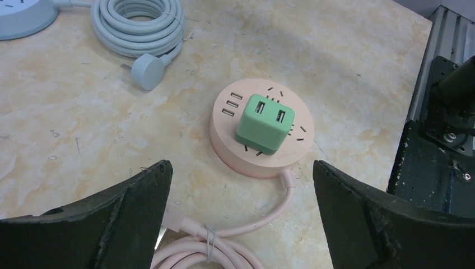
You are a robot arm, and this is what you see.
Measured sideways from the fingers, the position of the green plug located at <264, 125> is 1.8 cm to the right.
